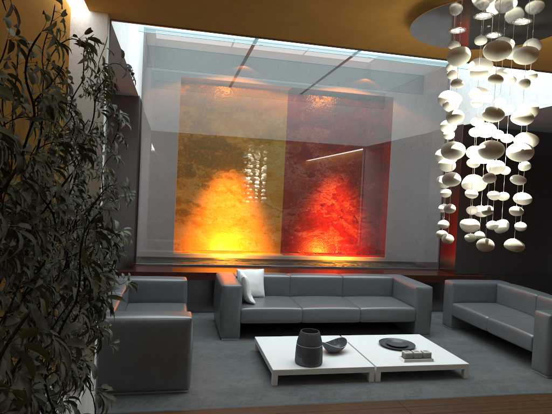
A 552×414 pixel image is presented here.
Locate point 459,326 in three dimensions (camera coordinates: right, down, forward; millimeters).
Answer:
(2539, 1657, 6633)

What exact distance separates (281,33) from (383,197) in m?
4.69

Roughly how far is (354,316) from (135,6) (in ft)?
14.1

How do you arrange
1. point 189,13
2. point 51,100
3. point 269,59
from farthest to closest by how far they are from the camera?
point 269,59 > point 189,13 > point 51,100

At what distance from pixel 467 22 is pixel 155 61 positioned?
5065 millimetres

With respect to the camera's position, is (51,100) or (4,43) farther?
(4,43)

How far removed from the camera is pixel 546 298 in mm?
5830

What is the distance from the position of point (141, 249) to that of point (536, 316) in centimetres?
521

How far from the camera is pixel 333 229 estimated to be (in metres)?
7.73

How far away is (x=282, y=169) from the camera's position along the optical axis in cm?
752

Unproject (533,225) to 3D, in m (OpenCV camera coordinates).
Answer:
(4.29, 0.30, 7.96)

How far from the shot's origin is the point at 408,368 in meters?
4.66

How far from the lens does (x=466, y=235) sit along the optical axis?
329cm

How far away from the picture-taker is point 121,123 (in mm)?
6528

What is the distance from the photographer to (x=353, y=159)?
776cm

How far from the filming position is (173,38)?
7.09 metres

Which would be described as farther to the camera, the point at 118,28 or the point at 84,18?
the point at 118,28

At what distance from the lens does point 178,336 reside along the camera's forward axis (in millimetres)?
4080

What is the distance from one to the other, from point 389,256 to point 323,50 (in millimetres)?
3500

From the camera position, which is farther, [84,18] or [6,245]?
[84,18]

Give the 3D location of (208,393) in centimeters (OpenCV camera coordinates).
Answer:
(-58, 162, 414)

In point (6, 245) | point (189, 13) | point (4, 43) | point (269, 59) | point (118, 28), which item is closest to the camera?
point (6, 245)

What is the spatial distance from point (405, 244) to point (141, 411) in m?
5.44
